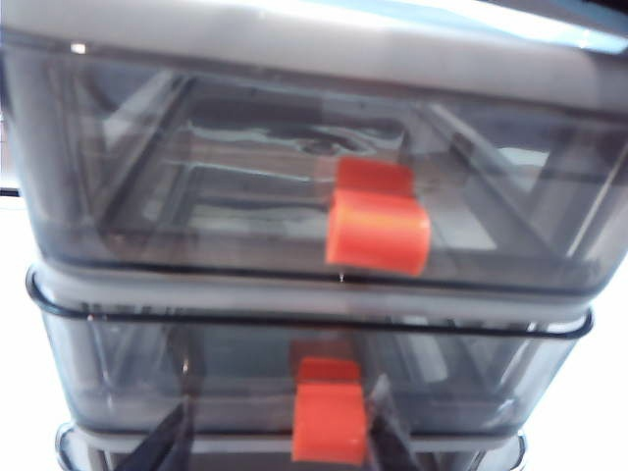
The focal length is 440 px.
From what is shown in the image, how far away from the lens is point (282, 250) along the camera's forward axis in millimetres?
97

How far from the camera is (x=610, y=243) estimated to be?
103 millimetres

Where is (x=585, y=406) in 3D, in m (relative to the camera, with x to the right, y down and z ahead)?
(0.134, 0.087, 0.228)

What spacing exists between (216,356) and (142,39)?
0.241 ft

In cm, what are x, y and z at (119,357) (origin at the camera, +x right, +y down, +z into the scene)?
(-5.0, 3.0, 11.0)

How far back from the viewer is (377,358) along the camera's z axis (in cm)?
11.7

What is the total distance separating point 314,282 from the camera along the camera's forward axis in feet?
0.327

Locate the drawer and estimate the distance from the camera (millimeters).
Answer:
(314, 388), 112 millimeters

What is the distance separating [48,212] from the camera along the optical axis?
0.090 m

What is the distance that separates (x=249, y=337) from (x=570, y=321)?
0.260 feet

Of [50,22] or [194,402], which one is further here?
[194,402]

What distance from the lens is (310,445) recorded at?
10.2 cm

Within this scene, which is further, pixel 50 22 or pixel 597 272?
pixel 597 272

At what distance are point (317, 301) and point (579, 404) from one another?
0.197 meters

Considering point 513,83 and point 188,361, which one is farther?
point 188,361

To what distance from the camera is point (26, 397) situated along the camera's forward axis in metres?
0.188

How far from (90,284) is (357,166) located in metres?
0.061

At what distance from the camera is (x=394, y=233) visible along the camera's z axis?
7.9 cm
